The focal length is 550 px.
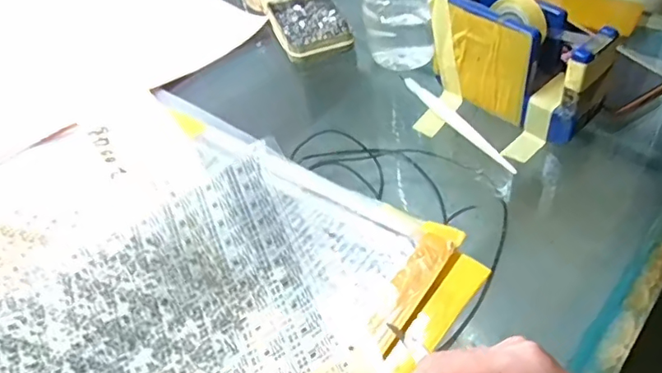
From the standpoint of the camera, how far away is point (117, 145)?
1.460 feet

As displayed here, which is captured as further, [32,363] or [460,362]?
[32,363]

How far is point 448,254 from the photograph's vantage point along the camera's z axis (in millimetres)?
326

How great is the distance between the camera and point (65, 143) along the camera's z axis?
455mm

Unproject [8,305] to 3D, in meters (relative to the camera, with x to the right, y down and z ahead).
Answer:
(-0.181, 0.071, 0.354)

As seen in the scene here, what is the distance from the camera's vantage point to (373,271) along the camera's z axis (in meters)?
0.330

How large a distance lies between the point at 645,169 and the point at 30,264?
589 millimetres

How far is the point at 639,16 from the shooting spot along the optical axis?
498 mm

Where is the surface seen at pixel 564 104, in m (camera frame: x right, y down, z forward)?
(0.164, -0.057, 0.361)

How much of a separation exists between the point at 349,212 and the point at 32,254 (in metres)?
0.199

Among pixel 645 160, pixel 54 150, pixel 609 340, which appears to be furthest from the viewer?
pixel 645 160

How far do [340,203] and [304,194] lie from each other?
1.03 inches

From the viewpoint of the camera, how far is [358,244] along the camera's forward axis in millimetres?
347

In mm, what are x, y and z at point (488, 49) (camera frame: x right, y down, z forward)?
(117, -99, 390)

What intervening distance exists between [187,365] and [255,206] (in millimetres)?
95

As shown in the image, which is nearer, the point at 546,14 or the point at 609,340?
the point at 609,340

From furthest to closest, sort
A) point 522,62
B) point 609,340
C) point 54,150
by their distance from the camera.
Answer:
point 54,150 → point 522,62 → point 609,340

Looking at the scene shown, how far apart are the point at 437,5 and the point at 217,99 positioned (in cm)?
31.8

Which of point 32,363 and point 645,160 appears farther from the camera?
point 645,160

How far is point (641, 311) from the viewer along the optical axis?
0.960 feet

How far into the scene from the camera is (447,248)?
327 millimetres

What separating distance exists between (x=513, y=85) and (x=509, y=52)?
26 millimetres

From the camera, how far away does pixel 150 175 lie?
0.416 metres
